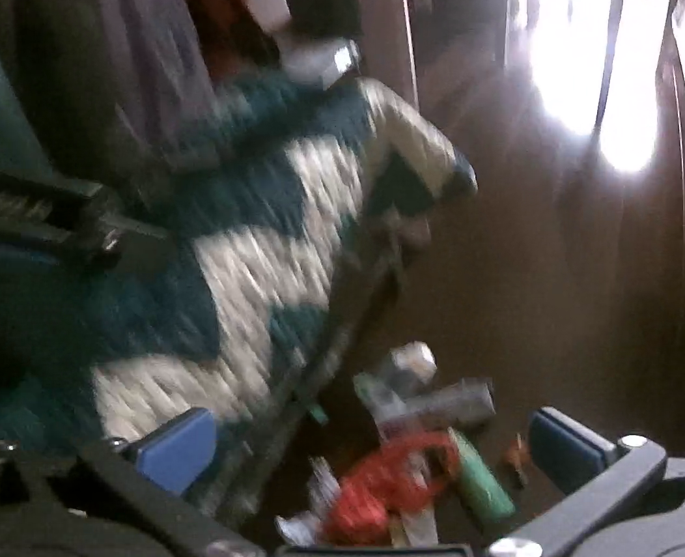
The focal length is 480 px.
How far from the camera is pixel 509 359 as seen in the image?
2.350 feet

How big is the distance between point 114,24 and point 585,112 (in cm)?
111.3

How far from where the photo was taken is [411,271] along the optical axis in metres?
0.863

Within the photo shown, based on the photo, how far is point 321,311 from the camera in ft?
1.770

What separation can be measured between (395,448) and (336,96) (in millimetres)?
446

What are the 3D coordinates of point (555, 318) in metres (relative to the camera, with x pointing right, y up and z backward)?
(0.351, -0.065, -0.743)

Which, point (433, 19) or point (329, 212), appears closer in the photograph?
point (329, 212)

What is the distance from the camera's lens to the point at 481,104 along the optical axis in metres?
1.171

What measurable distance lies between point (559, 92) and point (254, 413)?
1.176 meters

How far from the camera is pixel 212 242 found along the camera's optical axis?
43.1 cm

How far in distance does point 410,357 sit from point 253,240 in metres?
0.360

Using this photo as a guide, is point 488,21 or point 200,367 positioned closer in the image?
point 200,367

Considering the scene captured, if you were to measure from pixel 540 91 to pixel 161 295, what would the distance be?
116.9 centimetres

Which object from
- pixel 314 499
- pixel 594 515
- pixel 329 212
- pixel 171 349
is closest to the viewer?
pixel 594 515

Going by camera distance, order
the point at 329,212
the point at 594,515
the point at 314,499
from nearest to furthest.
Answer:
the point at 594,515, the point at 329,212, the point at 314,499

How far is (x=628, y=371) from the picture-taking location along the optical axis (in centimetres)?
65.6

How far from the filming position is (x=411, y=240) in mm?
862

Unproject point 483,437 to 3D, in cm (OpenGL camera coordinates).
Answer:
(20.0, -22.7, -64.6)

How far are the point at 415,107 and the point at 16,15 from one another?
544 millimetres

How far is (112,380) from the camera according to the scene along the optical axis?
0.353m

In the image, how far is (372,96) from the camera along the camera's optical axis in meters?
0.556

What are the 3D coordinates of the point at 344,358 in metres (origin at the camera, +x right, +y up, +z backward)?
(0.002, -0.129, -0.777)

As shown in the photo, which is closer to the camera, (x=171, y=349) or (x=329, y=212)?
(x=171, y=349)
